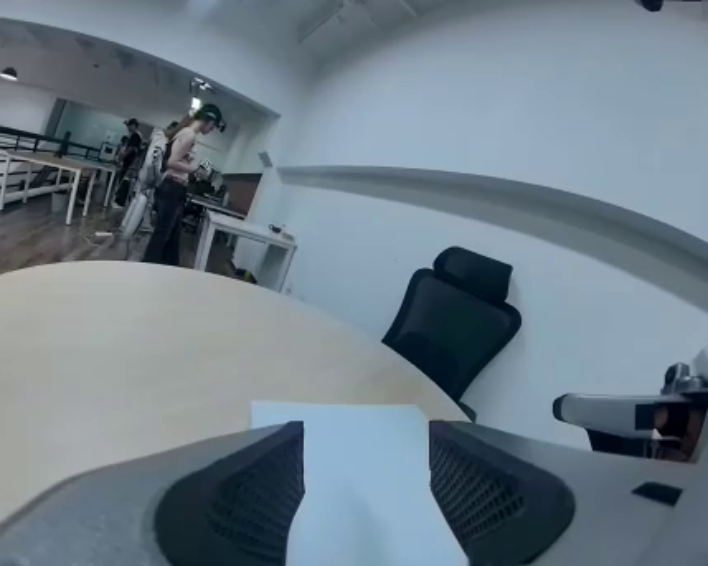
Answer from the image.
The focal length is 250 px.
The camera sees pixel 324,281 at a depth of 192.4 cm.
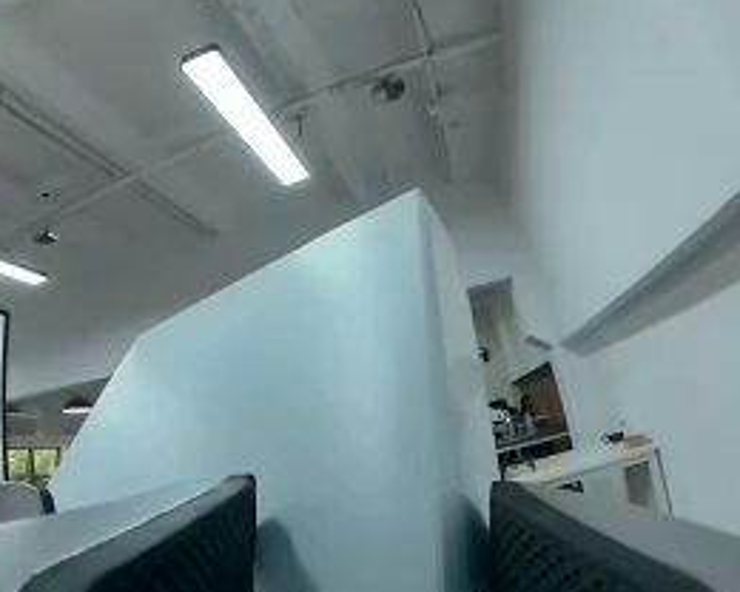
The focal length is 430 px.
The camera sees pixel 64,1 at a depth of 170.0 cm.
